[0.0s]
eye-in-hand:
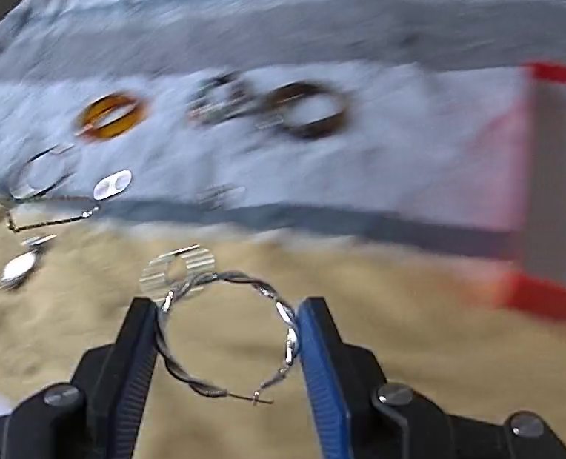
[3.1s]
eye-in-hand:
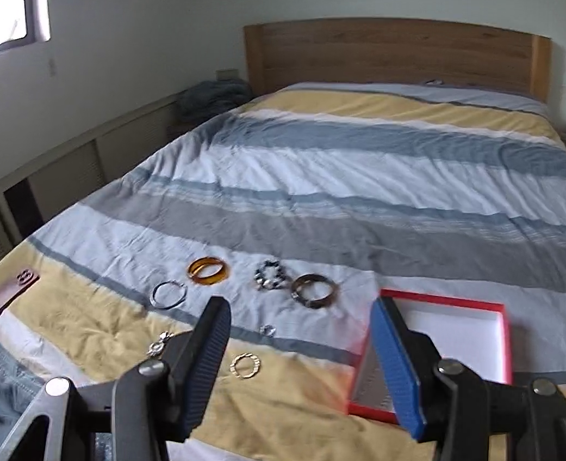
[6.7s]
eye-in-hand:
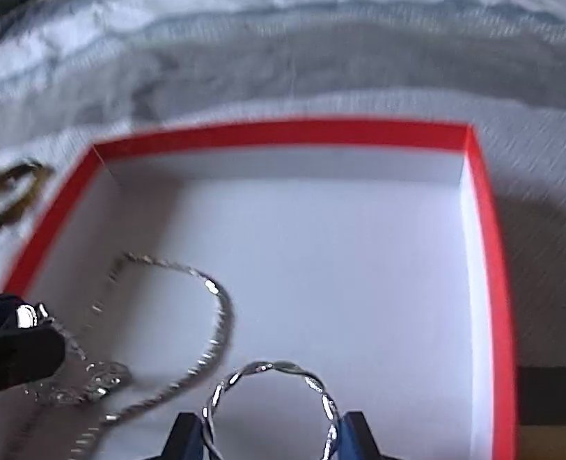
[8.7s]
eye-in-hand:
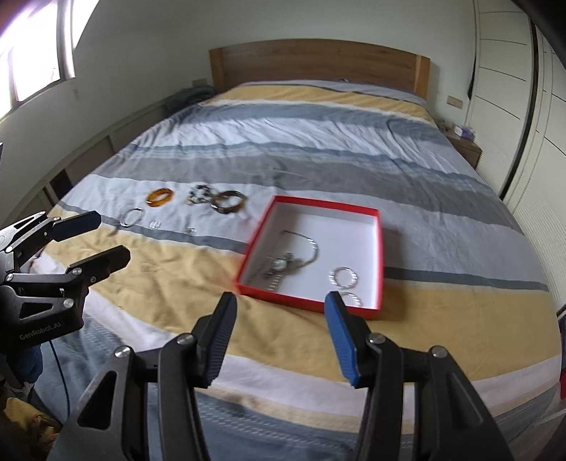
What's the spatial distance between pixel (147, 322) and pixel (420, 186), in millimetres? 673
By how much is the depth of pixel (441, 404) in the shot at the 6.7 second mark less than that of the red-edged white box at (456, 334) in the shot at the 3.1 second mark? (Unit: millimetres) 302
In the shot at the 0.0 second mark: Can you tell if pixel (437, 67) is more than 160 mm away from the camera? yes
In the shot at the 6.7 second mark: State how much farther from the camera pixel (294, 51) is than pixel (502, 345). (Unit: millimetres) 230
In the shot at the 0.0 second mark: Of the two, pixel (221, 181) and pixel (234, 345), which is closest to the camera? pixel (234, 345)
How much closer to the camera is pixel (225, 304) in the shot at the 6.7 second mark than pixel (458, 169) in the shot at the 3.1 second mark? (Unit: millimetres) 723
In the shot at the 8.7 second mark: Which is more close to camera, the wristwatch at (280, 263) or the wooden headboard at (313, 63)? wristwatch
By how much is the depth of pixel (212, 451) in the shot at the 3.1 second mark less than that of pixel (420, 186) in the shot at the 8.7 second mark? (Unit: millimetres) 172
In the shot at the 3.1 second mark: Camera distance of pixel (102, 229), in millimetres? 766
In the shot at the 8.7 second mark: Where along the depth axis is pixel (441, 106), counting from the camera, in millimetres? 1325
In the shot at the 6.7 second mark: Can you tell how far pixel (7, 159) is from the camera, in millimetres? 327
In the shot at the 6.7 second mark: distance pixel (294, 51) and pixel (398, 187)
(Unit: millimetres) 196
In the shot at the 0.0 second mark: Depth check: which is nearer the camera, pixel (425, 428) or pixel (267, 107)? pixel (425, 428)
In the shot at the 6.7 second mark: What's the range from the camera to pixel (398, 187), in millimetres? 207
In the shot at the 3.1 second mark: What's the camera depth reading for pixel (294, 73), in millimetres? 1878
